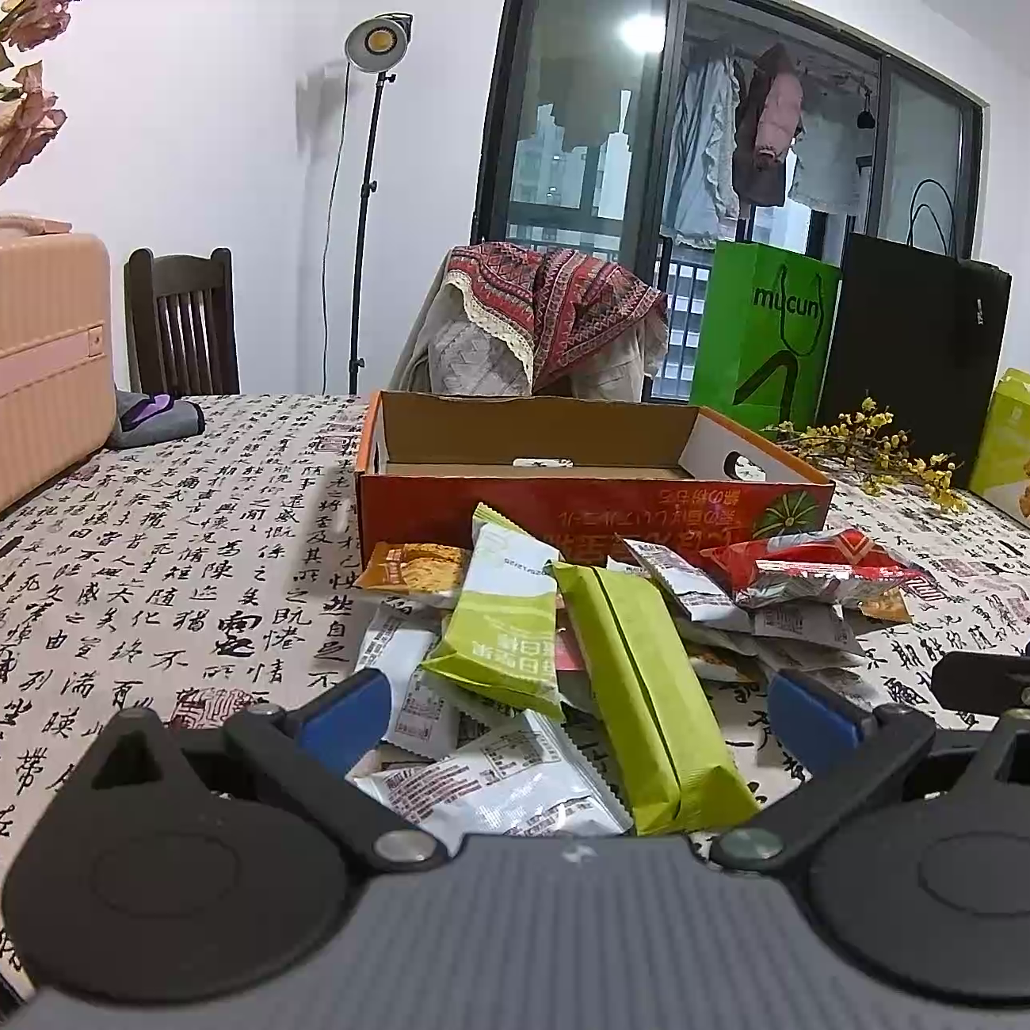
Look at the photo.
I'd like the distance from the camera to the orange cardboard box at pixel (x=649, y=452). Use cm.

Close to 60.9 centimetres.

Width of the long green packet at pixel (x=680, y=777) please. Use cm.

Best guess: 4.2 centimetres.

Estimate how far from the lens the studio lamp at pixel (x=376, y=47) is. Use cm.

Roughly 122.8 centimetres from the viewpoint.

